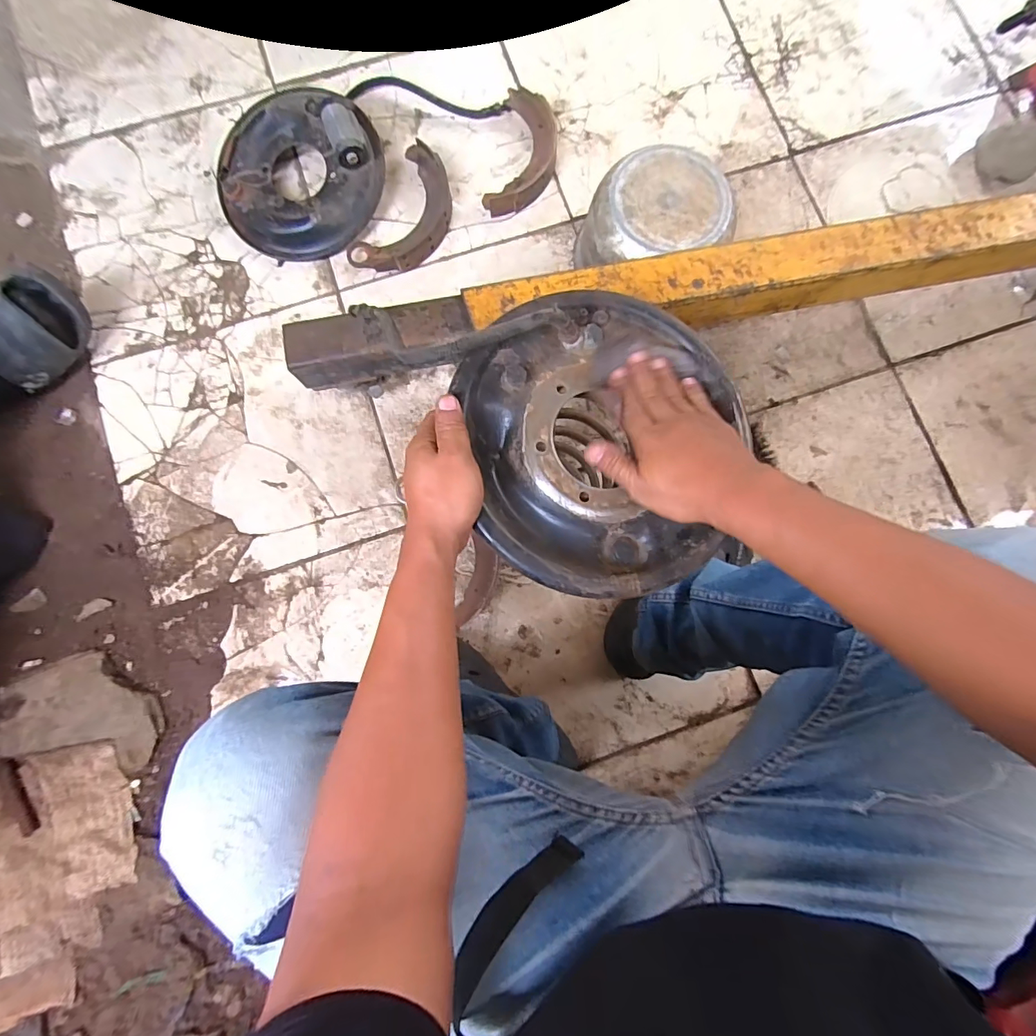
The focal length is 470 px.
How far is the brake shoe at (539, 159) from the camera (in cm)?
78.1
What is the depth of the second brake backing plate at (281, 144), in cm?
74.5
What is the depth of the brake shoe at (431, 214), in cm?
77.1
